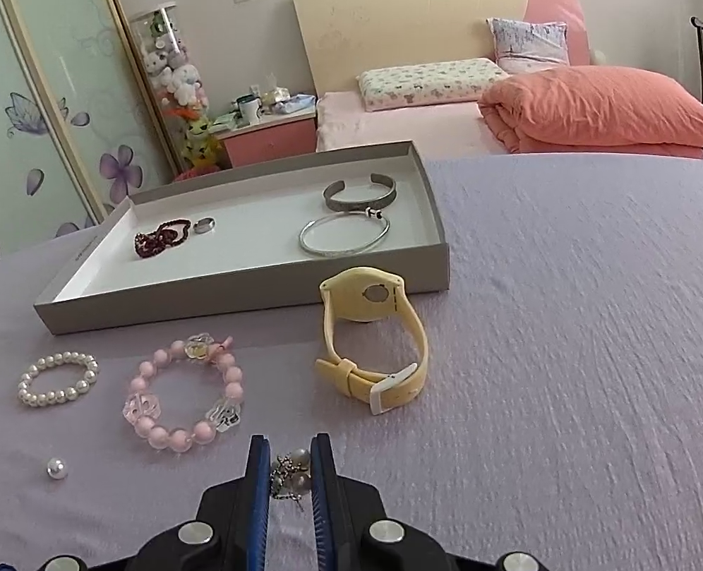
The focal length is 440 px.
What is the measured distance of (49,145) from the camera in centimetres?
127.5

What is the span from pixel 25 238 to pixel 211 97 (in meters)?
1.317

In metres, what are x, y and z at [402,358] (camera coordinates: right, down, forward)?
(0.028, 0.039, 0.235)

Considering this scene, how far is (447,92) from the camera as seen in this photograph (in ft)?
5.421

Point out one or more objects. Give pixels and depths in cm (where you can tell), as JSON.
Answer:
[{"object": "orange quilt", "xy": [603, 107], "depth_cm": 95.5}, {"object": "dark red bead string", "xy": [161, 238]}, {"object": "pink bead bracelet", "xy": [186, 404]}, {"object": "yellow watch", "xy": [373, 340], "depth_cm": 25.0}, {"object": "silver bangle", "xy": [343, 234]}, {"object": "cuff", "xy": [357, 195], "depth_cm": 39.9}]

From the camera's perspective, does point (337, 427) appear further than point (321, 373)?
No

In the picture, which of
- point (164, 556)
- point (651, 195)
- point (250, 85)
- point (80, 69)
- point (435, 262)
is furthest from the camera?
point (250, 85)

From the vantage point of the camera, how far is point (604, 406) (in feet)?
0.612

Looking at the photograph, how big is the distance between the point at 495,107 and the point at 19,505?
62.05 inches

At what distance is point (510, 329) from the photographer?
0.240 meters

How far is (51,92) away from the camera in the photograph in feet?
4.060

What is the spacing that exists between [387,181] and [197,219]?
195 millimetres

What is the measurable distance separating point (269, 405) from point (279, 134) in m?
1.877

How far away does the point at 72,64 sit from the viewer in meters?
1.393

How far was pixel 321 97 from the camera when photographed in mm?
2012

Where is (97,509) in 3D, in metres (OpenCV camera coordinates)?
(-0.130, 0.114, 0.175)

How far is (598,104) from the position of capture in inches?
37.76

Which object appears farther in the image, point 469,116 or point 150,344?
point 469,116
